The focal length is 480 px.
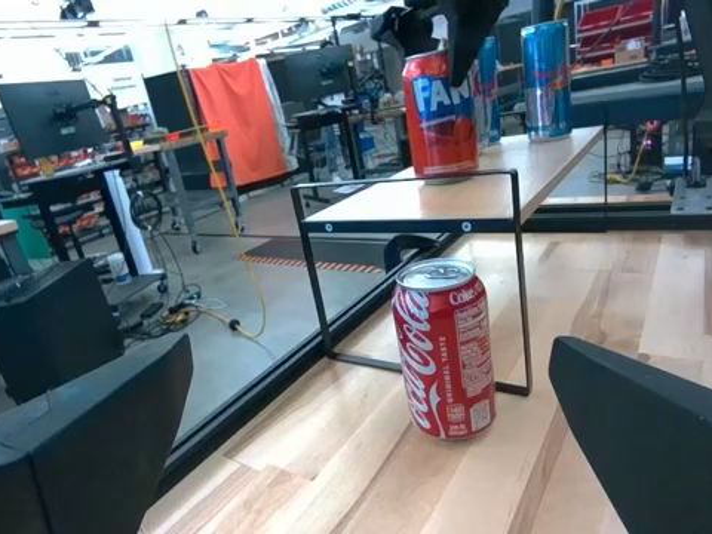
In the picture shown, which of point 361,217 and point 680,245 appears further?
point 680,245

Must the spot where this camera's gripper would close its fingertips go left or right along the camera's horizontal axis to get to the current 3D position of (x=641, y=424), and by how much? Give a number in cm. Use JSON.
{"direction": "right", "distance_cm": 4.4}

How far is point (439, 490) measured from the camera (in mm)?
313

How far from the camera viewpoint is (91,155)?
3262 millimetres

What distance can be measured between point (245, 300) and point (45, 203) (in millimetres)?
1445

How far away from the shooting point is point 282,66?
4.868 metres

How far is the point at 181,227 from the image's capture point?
513.0 cm

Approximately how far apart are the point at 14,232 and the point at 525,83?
8.746ft

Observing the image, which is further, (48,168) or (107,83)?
(107,83)

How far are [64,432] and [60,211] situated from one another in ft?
12.769

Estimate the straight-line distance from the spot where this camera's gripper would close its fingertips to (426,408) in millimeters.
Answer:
254

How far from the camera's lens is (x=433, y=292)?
313 millimetres

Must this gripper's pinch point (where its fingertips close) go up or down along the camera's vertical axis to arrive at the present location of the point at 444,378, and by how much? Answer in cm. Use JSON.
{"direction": "down", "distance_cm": 5.6}

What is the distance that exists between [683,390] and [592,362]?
1.7cm

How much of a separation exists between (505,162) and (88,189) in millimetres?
3463

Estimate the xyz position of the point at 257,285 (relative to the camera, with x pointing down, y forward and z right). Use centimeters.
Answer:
(12.9, 330.4, -68.8)

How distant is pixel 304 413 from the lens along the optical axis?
0.418 meters

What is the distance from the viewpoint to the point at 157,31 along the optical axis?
4.531 m

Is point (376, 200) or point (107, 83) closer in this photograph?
point (376, 200)

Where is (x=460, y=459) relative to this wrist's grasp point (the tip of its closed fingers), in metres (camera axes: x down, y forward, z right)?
(0.113, 0.226, 0.068)

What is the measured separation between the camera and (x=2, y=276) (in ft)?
8.409

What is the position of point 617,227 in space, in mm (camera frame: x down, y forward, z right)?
(-54, 675, 357)

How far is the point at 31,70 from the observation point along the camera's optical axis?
411.7cm

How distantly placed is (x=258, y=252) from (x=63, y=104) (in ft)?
5.881

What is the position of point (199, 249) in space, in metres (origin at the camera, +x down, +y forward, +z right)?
(-0.160, 4.434, -1.473)

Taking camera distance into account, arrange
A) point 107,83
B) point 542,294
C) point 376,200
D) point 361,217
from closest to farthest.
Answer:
1. point 361,217
2. point 376,200
3. point 542,294
4. point 107,83

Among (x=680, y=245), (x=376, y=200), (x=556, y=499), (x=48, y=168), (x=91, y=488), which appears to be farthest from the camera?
(x=48, y=168)
